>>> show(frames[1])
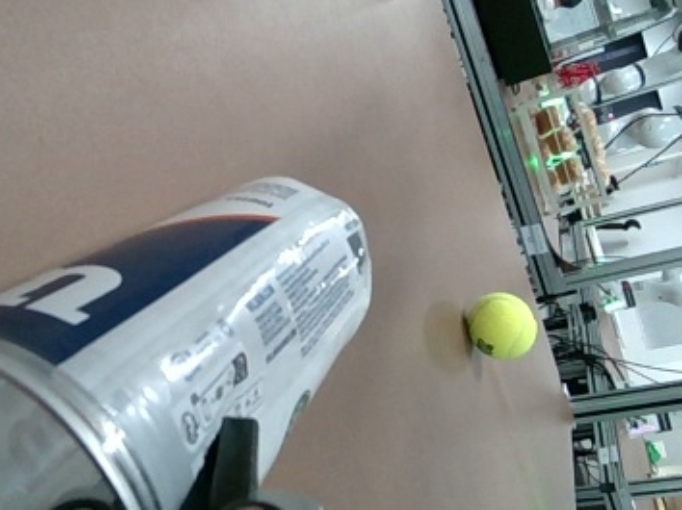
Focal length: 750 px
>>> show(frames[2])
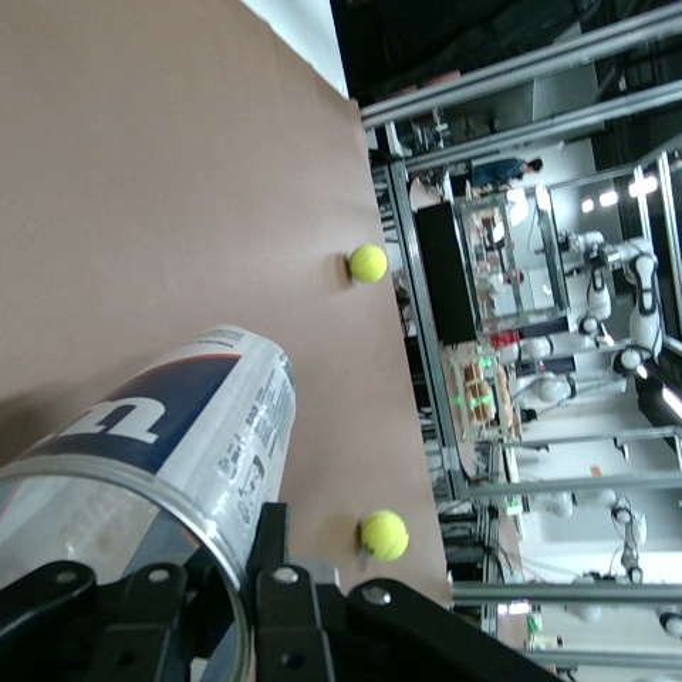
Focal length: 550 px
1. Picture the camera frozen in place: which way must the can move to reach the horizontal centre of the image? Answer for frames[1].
Right.
